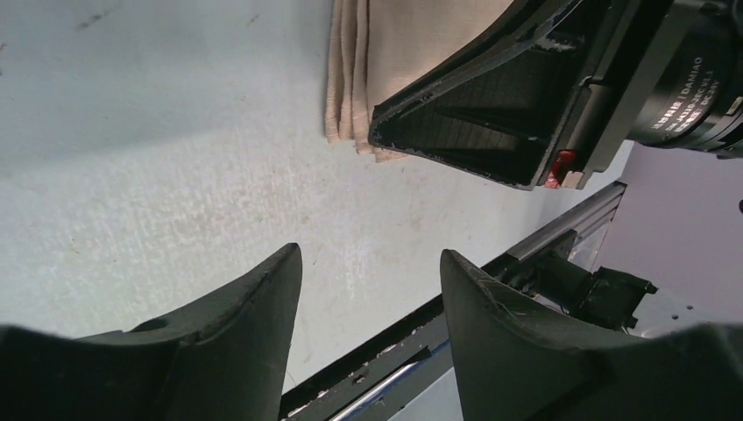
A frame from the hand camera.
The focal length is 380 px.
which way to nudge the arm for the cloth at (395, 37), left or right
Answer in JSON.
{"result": "right"}
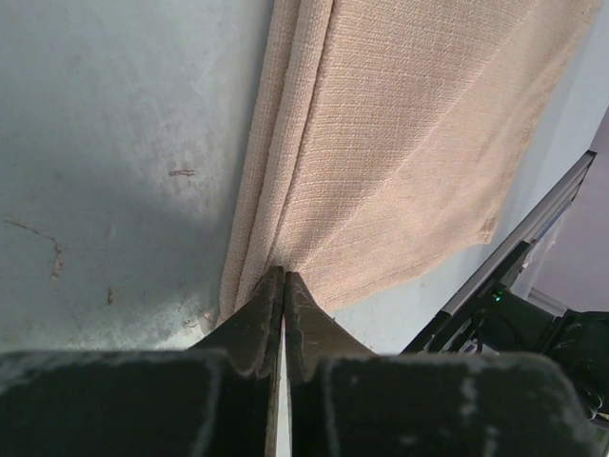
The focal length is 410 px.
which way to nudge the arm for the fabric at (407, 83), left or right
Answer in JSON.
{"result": "right"}
